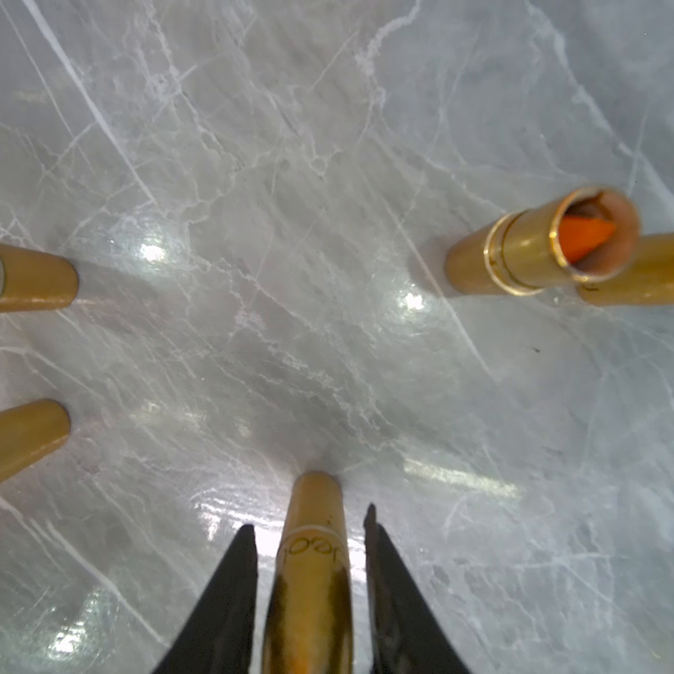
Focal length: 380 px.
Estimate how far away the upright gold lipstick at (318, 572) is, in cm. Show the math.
Real size ~ 1.7 cm
Edges: (275, 572), (350, 572)
Size in pixels = 350 - 275 = 75 px
Distance from the camera = focal length * real size / size in pixels = 380 * 1.7 / 75 = 8.6 cm
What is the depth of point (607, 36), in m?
0.121
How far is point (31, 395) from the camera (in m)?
0.137
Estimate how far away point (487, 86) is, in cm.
12.4
